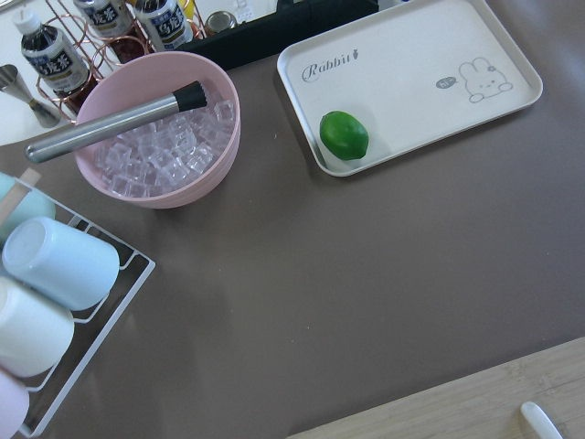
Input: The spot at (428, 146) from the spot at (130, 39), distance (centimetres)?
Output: Approx. 42.4 cm.
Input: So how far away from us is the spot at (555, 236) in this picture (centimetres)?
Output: Approx. 48.0 cm.
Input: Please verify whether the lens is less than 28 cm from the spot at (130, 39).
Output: No.
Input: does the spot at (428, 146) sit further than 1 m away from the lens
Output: No.
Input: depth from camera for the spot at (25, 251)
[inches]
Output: Approx. 15.2 in.
